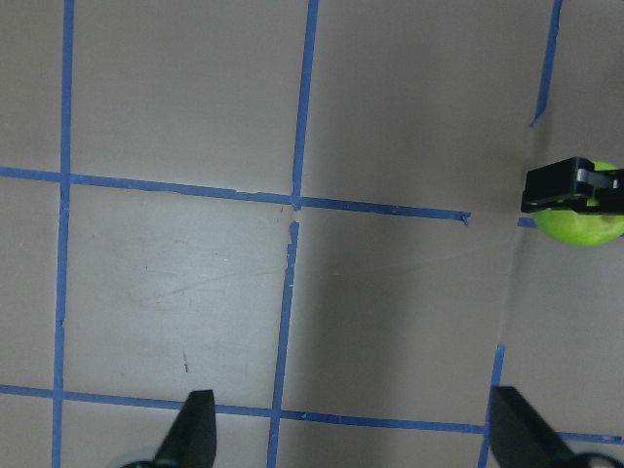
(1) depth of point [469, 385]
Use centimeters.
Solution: Maybe 50.1 centimeters.
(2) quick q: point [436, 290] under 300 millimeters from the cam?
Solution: no
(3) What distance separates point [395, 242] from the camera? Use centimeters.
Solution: 47.8 centimeters, roughly.
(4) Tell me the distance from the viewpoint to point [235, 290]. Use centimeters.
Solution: Its depth is about 48.3 centimeters.
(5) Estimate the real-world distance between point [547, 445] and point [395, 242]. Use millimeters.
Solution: Looks like 372 millimeters.
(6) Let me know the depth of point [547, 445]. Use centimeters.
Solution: 11.1 centimeters.
